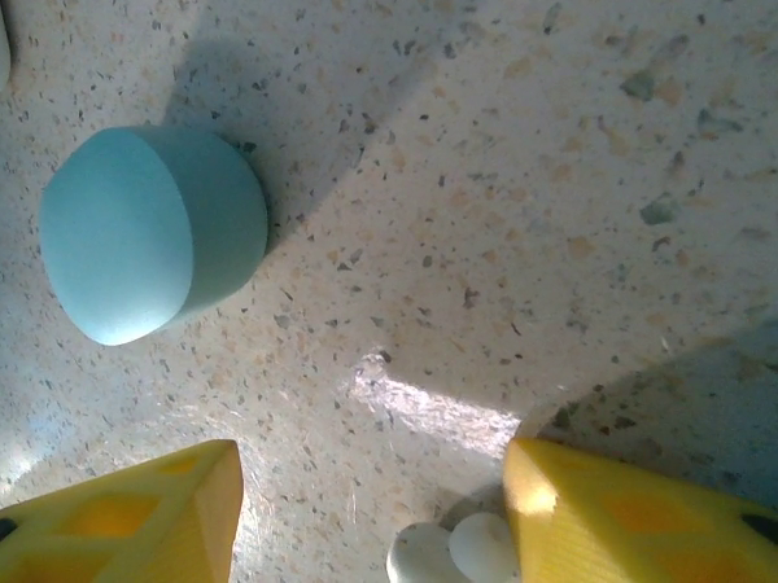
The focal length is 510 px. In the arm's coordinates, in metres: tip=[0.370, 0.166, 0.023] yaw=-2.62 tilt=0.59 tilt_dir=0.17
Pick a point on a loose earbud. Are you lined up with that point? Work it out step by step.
Loose earbud: pixel (442, 552)
Where the gripper would land: (407, 430)
Gap right in the picture ≈ 0.013 m
Gap up in the picture ≈ -0.017 m
Picture right, in the arm's axes = (cos(yaw), sin(yaw)) = (cos(-2.62), sin(-2.62)) = (-0.867, -0.498)
Picture up, in the arm's axes = (-sin(yaw), cos(yaw)) = (0.498, -0.867)
Move = gap right × picture right + gap up × picture up = 0.013 × (-0.867, -0.498) + (-0.017) × (0.498, -0.867) = (-0.020, 0.008) m
New position = tip + move = (0.370, 0.166) + (-0.020, 0.008) = (0.350, 0.174) m
Distance to move = √((-0.020)² + 0.008²) = 0.022 m
Lined up (within 0.02 m)? 0.022 ≥ 0.02, so no
